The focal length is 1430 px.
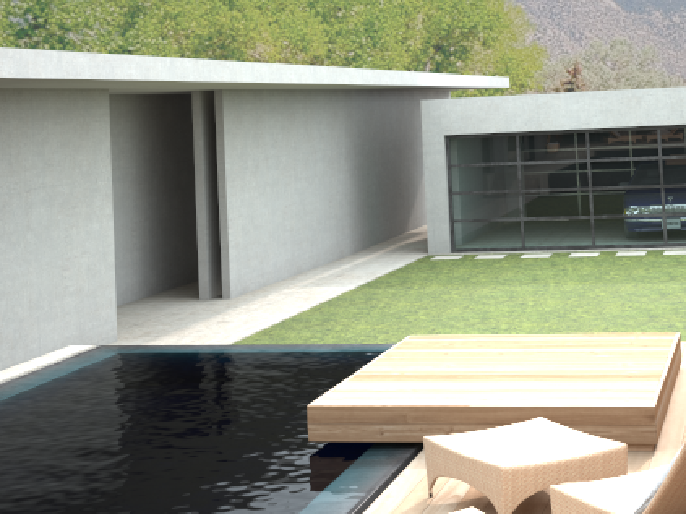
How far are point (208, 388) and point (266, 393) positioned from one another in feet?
1.71

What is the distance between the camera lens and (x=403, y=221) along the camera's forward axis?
3059 centimetres

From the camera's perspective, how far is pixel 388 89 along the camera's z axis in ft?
96.4

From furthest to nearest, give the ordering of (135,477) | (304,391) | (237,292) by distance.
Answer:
(237,292)
(304,391)
(135,477)

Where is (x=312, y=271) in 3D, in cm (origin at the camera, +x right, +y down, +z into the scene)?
(-50, 22, 2413)

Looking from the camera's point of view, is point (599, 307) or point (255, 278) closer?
point (599, 307)

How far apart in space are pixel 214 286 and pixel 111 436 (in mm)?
11976

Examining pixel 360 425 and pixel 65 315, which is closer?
pixel 360 425

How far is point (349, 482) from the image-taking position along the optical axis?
7856 millimetres

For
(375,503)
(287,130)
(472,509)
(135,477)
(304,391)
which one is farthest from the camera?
(287,130)

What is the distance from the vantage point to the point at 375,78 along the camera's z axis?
75.3 ft

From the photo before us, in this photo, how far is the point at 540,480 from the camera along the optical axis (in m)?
6.85

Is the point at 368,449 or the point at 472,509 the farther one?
the point at 368,449

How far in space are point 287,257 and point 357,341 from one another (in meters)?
7.04

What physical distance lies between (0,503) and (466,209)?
61.4 ft

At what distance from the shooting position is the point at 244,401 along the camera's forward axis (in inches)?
401

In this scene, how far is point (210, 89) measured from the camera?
67.8ft

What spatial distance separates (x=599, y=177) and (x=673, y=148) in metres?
1.40

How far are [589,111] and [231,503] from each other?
729 inches

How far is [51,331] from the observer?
621 inches

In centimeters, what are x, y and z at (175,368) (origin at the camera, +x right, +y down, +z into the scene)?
(-130, 85, 1162)

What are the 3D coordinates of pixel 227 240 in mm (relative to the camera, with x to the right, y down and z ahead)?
(-1640, -247, 20809)

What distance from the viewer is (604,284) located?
20.5 m
